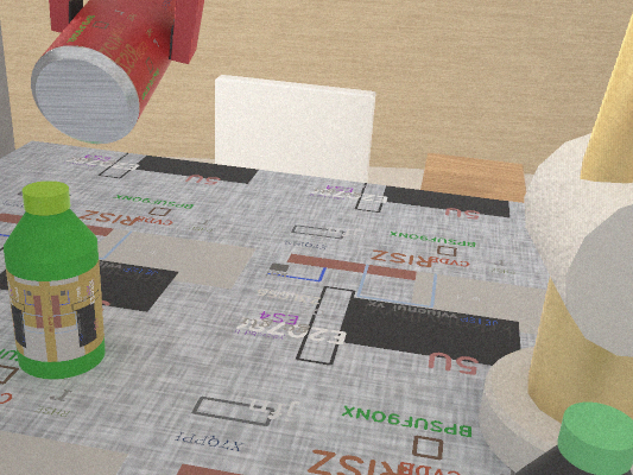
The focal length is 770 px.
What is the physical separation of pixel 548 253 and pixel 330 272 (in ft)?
0.98

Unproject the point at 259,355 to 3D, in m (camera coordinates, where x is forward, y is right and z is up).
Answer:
(0.595, -0.044, -0.091)

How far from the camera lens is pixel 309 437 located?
51.1 cm

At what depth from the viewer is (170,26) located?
1.368ft

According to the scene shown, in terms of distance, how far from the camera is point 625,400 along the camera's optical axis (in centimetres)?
46.6

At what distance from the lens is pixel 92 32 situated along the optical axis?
369 millimetres

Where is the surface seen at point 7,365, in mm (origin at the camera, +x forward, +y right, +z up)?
(565, -226, -93)

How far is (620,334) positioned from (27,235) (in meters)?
0.38

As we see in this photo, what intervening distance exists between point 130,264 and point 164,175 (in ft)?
0.76

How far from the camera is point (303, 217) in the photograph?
837mm

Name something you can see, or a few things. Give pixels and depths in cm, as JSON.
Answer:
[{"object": "bottle", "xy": [54, 286], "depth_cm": 52.2}, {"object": "can", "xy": [111, 54], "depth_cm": 36.2}]

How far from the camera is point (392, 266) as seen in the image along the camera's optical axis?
0.74 m

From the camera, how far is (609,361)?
1.490ft

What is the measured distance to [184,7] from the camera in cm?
39.6

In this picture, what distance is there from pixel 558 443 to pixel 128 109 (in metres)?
0.25
